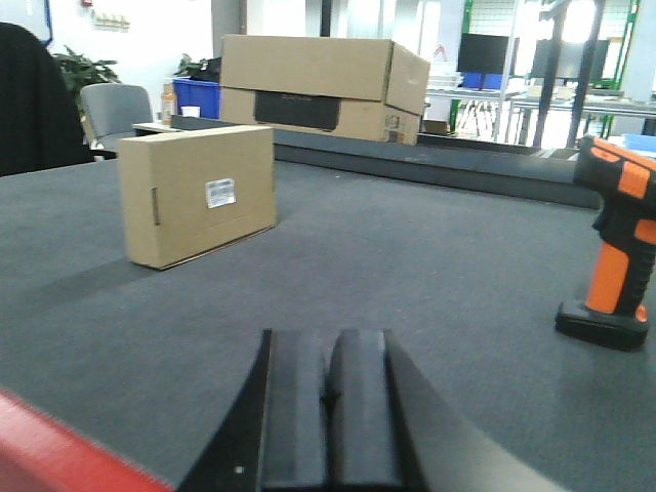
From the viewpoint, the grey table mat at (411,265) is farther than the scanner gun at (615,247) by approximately 0.175 metres.
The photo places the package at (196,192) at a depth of 0.613 metres.
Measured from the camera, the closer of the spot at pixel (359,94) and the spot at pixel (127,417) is the spot at pixel (127,417).
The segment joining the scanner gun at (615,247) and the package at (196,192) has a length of 0.446 metres.
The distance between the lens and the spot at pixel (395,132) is 1.272 metres.
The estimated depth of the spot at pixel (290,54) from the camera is 1.267 metres.
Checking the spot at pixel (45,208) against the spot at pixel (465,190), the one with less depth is the spot at pixel (45,208).
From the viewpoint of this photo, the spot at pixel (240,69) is 1.341 metres away.
